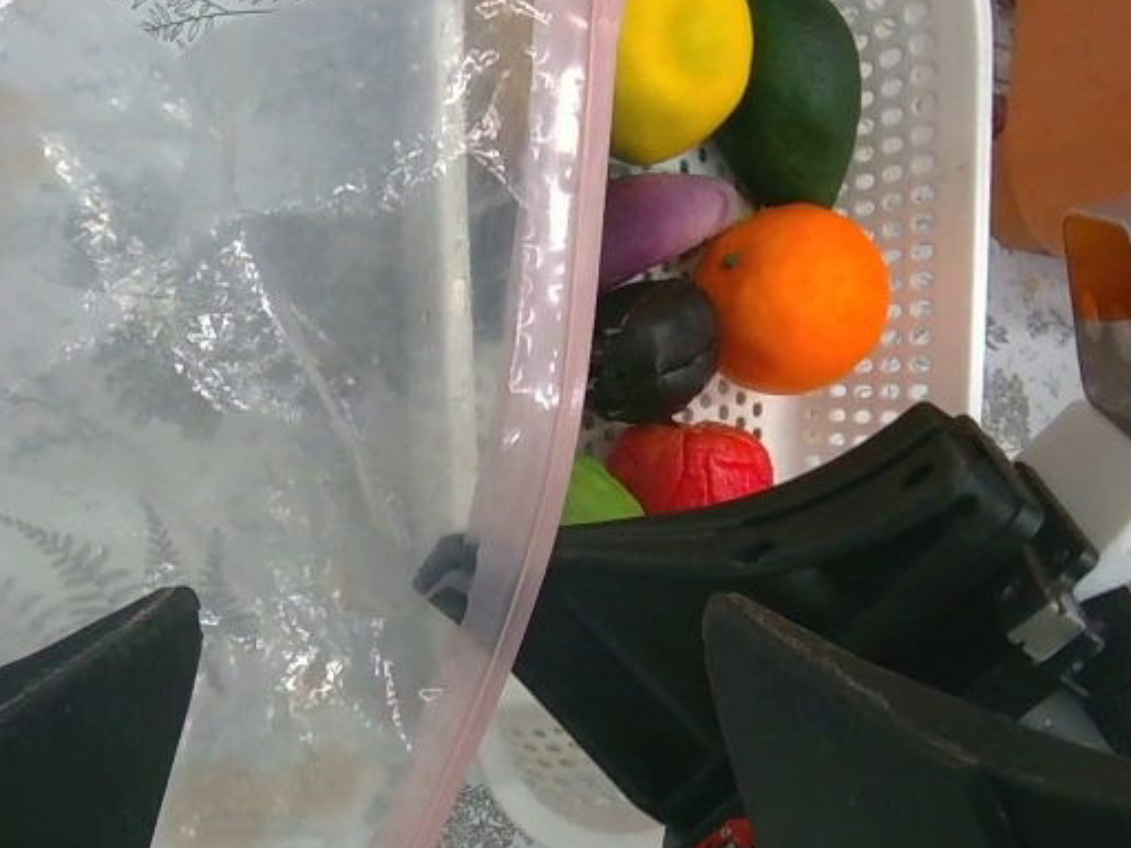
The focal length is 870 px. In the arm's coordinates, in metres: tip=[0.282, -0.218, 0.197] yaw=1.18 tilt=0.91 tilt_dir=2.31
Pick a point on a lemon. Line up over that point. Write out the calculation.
Lemon: at (688, 43)
Going straight down, the gripper lands at: (210, 524)
Offset right in the picture ≈ 0.148 m
Offset up in the picture ≈ 0.168 m
Picture right, in the arm's axes = (cos(yaw), sin(yaw)) = (cos(1.18), sin(1.18)) = (0.381, 0.925)
Picture up, in the arm's axes = (-sin(yaw), cos(yaw)) = (-0.925, 0.381)
Move = offset right · picture right + offset up · picture up = 0.148 · (0.381, 0.925) + 0.168 · (-0.925, 0.381) = (-0.099, 0.201) m
Target = tip + move = (0.282, -0.218) + (-0.099, 0.201) = (0.183, -0.017) m
Distance to move = √((-0.099)² + 0.201²) = 0.224 m
Already lined up (within 0.02 m)? 0.224 ≥ 0.02, so no
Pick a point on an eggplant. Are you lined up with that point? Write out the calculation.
Eggplant: at (654, 325)
Going straight down, the gripper lands at: (210, 524)
Offset right in the picture ≈ 0.146 m
Offset up in the picture ≈ 0.072 m
Picture right, in the arm's axes = (cos(yaw), sin(yaw)) = (cos(1.18), sin(1.18)) = (0.381, 0.925)
Picture up, in the arm's axes = (-sin(yaw), cos(yaw)) = (-0.925, 0.381)
Move = offset right · picture right + offset up · picture up = 0.146 · (0.381, 0.925) + 0.072 · (-0.925, 0.381) = (-0.011, 0.162) m
Target = tip + move = (0.282, -0.218) + (-0.011, 0.162) = (0.271, -0.056) m
Distance to move = √((-0.011)² + 0.162²) = 0.162 m
Lined up (within 0.02 m)? 0.162 ≥ 0.02, so no
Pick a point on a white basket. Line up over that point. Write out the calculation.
White basket: at (920, 179)
Going straight down, the gripper lands at: (210, 524)
Offset right in the picture ≈ 0.270 m
Offset up in the picture ≈ 0.137 m
Picture right, in the arm's axes = (cos(yaw), sin(yaw)) = (cos(1.18), sin(1.18)) = (0.381, 0.925)
Picture up, in the arm's axes = (-sin(yaw), cos(yaw)) = (-0.925, 0.381)
Move = offset right · picture right + offset up · picture up = 0.270 · (0.381, 0.925) + 0.137 · (-0.925, 0.381) = (-0.024, 0.302) m
Target = tip + move = (0.282, -0.218) + (-0.024, 0.302) = (0.258, 0.084) m
Distance to move = √((-0.024)² + 0.302²) = 0.303 m
Already lined up (within 0.02 m)? 0.303 ≥ 0.02, so no
